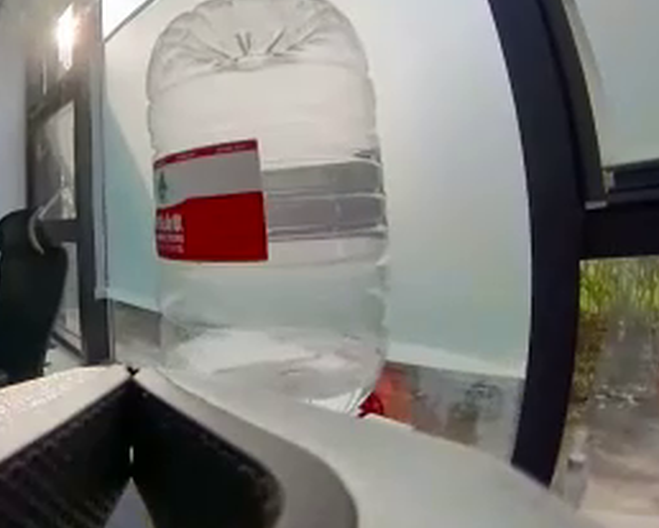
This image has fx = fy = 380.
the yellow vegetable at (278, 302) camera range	no yellow vegetable in view
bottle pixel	(264, 228)
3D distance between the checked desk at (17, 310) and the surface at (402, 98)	no checked desk in view
